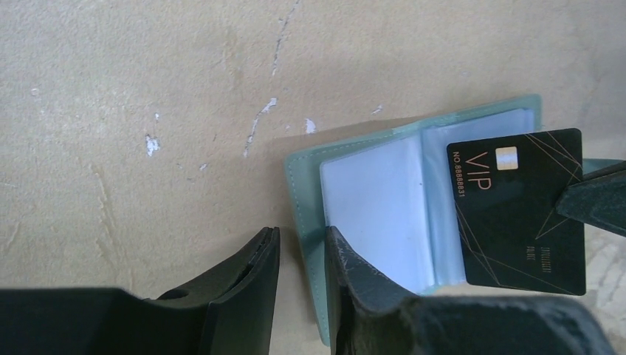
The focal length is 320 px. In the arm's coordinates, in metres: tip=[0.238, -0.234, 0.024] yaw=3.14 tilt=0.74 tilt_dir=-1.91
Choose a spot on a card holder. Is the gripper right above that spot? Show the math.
Card holder: pixel (302, 177)
Going straight down, the gripper lands at: (295, 227)
Error right in the image ≈ 0.004 m
Error up in the image ≈ 0.025 m
Image right, in the arm's axes = (cos(yaw), sin(yaw)) = (cos(3.14), sin(3.14)) = (-1.000, 0.002)
Image up, in the arm's axes = (-sin(yaw), cos(yaw)) = (-0.002, -1.000)
Move = error right × image right + error up × image up = 0.004 × (-1.000, 0.002) + 0.025 × (-0.002, -1.000) = (-0.004, -0.025) m
New position = tip + move = (0.238, -0.234) + (-0.004, -0.025) = (0.234, -0.259) m
Distance to move = √((-0.004)² + (-0.025)²) = 0.025 m
Lined up (within 0.02 m)? 0.025 ≥ 0.02, so no
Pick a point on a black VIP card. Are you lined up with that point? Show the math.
Black VIP card: pixel (516, 214)
Going straight down, the gripper lands at: (295, 227)
Error right in the image ≈ 0.103 m
Error up in the image ≈ 0.008 m
Image right, in the arm's axes = (cos(yaw), sin(yaw)) = (cos(3.14), sin(3.14)) = (-1.000, 0.002)
Image up, in the arm's axes = (-sin(yaw), cos(yaw)) = (-0.002, -1.000)
Move = error right × image right + error up × image up = 0.103 × (-1.000, 0.002) + 0.008 × (-0.002, -1.000) = (-0.103, -0.008) m
New position = tip + move = (0.238, -0.234) + (-0.103, -0.008) = (0.135, -0.242) m
Distance to move = √((-0.103)² + (-0.008)²) = 0.103 m
Lined up (within 0.02 m)? 0.103 ≥ 0.02, so no
